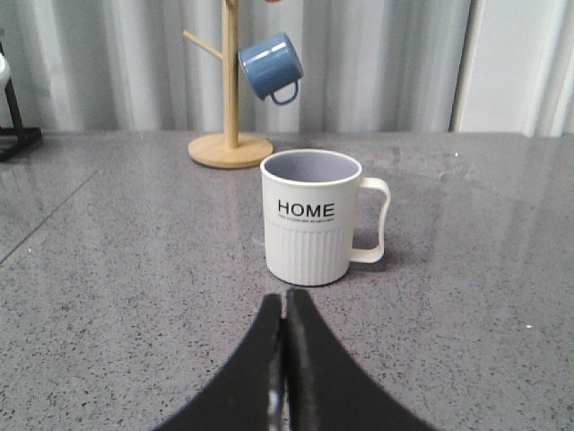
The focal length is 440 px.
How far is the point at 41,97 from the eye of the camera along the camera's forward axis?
748 millimetres

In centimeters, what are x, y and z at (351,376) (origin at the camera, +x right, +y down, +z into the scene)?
(1.1, 2.9, 7.4)

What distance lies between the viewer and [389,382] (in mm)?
283

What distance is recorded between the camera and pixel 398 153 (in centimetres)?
68.1

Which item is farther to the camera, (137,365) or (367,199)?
(367,199)

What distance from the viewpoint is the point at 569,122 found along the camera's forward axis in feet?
2.54

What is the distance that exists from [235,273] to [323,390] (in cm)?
32.4

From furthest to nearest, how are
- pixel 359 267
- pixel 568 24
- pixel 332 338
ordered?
pixel 568 24 → pixel 359 267 → pixel 332 338

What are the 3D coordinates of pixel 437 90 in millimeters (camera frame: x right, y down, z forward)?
(264, -198, 766)

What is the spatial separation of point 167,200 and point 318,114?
36.9 centimetres

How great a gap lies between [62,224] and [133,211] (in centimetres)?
7.0

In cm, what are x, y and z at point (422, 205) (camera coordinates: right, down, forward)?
(16.2, 0.0, 51.6)

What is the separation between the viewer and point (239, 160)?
0.61 metres

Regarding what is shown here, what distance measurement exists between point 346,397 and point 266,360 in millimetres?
18

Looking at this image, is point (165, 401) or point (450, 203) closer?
point (165, 401)

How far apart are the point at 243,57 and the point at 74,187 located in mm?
270

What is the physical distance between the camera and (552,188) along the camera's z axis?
1.862 ft

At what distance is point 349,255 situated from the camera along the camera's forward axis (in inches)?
15.03

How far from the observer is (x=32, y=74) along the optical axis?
0.73 meters

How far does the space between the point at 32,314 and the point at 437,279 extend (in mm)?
326

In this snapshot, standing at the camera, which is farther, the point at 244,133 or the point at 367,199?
the point at 244,133

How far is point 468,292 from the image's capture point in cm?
36.9

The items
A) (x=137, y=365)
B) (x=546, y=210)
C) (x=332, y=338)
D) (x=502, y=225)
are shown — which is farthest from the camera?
(x=546, y=210)
